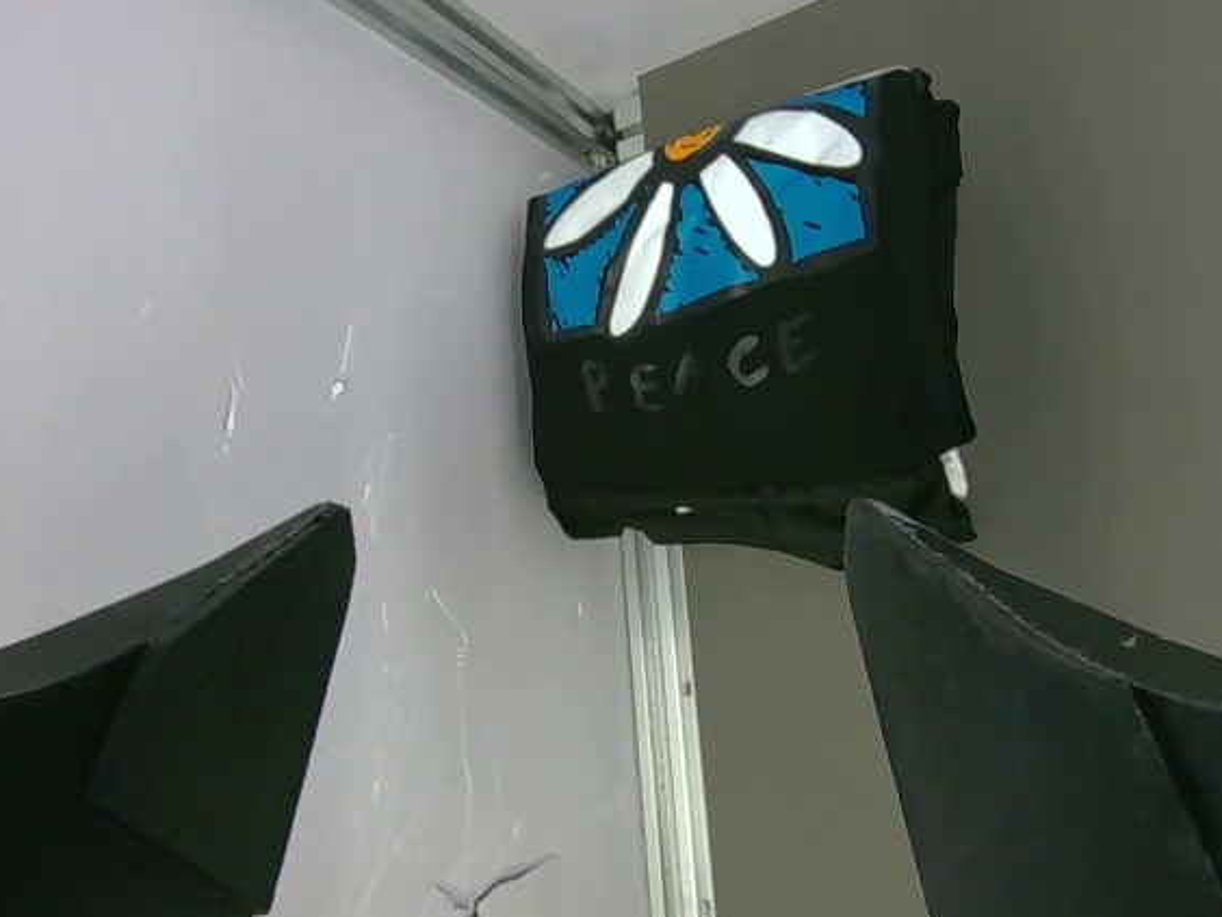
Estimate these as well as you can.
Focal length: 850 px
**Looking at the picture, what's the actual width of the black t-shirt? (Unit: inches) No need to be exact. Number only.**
9

